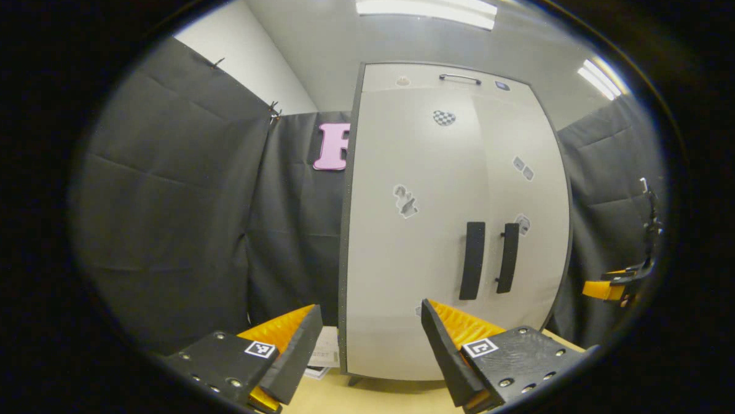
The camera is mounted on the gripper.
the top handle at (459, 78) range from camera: 14.7 inches
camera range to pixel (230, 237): 32.3 inches
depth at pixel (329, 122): 44.4 inches
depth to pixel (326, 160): 41.8 inches
